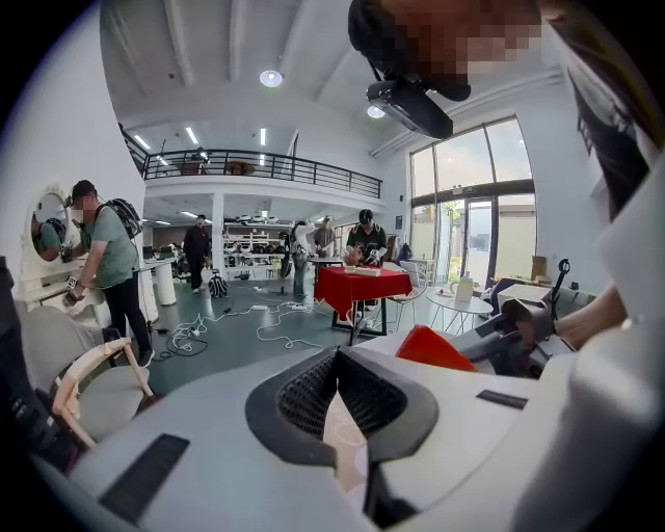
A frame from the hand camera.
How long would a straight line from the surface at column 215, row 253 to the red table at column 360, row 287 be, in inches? 147.2 inches
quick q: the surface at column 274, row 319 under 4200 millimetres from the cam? yes
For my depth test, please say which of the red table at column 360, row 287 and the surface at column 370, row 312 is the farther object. the surface at column 370, row 312
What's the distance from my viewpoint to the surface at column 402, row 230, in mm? 4630 millimetres
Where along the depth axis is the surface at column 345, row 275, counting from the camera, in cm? 131.5 centimetres
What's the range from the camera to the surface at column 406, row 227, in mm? 4567 millimetres
